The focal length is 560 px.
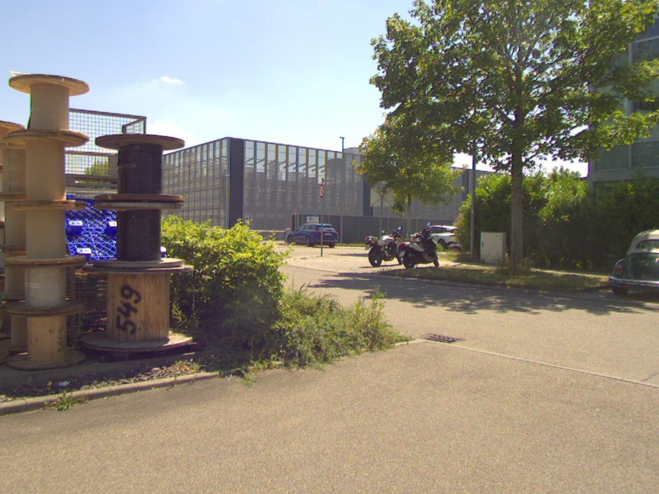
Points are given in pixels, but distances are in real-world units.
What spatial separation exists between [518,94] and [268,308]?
11.4 metres

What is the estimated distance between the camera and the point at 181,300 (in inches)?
291

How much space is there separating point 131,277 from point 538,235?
17.8 m

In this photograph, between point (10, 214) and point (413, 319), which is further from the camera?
point (413, 319)

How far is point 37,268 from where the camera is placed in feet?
17.4

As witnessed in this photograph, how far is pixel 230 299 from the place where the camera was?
6509mm

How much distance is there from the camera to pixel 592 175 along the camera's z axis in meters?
23.5

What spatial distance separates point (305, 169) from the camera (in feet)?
182

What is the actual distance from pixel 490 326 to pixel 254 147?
4466 centimetres

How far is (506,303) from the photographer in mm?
11369

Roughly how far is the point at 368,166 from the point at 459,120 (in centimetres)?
893

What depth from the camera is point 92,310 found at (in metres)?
6.77

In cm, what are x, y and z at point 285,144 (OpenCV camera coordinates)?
(-434, -953, 5378)

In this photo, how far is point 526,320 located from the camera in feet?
31.7

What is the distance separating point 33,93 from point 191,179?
5125 cm

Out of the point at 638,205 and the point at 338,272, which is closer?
the point at 338,272

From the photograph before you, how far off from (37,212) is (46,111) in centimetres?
99

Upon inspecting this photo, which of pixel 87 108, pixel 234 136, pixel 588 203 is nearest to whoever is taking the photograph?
pixel 87 108

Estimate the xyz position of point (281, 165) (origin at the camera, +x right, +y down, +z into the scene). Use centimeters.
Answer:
(-466, -754, 5356)

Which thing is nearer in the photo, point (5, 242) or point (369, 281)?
point (5, 242)

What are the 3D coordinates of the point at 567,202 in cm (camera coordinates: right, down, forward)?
(777, -146, 2008)

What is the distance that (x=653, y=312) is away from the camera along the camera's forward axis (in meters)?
10.8

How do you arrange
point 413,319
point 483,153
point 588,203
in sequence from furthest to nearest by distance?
point 588,203 → point 483,153 → point 413,319
